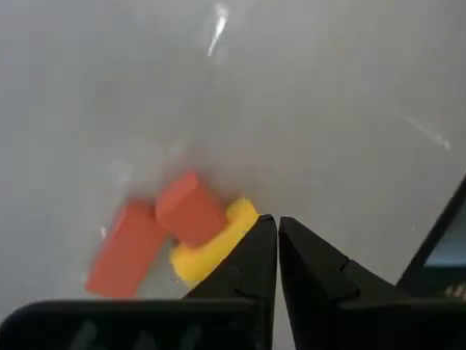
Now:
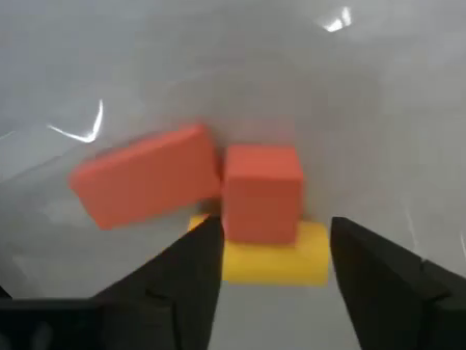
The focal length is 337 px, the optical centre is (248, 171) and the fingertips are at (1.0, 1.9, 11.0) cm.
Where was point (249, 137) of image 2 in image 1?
[164, 183]
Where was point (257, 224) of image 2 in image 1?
[198, 225]
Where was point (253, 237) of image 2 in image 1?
[200, 238]
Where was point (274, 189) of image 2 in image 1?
[188, 201]
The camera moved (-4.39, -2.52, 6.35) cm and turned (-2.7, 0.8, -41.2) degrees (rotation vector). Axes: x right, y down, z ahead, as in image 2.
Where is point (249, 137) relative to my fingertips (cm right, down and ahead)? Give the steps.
Same point in image 1: (164, 183)
Lens distortion: small
Corrected for the turn = (164, 183) rotated by (2.7, -0.8, 41.2) degrees = (178, 108)
Parallax in x = 178 − 249 = -71 px
Pixels from centre = 178 − 248 = -70 px
Depth = (focal length × move right − pixels from centre × move ahead) ÷ parallax = (337 × (-4.39) − (-70) × 6.35) ÷ (-71) = (-1479.43 − (-444.5)) ÷ (-71) = -1034.93 ÷ (-71) = 14.6 cm
Right of the camera = (x − centre x) × depth ÷ focal length = (249 − 248) × 14.6 ÷ 337 = 0.0 cm
Down from the camera = (y − centre y) × depth ÷ focal length = (137 − 171) × 14.6 ÷ 337 = -1.5 cm
Offset = (right, down, depth) − fingertips = (0.0, -1.5, 14.6) − (1.0, 1.9, 11.0) = (-1.0, -3.4, 3.6) cm
Would closing now pinch that exact spot? no
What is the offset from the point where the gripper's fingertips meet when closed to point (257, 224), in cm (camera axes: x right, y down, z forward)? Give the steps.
Same point in image 1: (198, 225)
Lens distortion: small
Corrected for the turn = (198, 225) rotated by (2.7, -0.8, 41.2) degrees = (176, 163)
Parallax in x = 176 − 257 = -81 px
Pixels from centre = 176 − 248 = -72 px
Depth = (focal length × move right − pixels from centre × move ahead) ÷ parallax = (337 × (-4.39) − (-72) × 6.35) ÷ (-81) = (-1479.43 − (-457.2)) ÷ (-81) = -1022.23 ÷ (-81) = 12.6 cm
Right of the camera = (x − centre x) × depth ÷ focal length = (257 − 248) × 12.6 ÷ 337 = 0.3 cm
Down from the camera = (y − centre y) × depth ÷ focal length = (224 − 171) × 12.6 ÷ 337 = 2.0 cm
Offset = (right, down, depth) − fingertips = (0.3, 2.0, 12.6) − (1.0, 1.9, 11.0) = (-0.7, 0.1, 1.6) cm
Would closing now pinch that exact spot? no
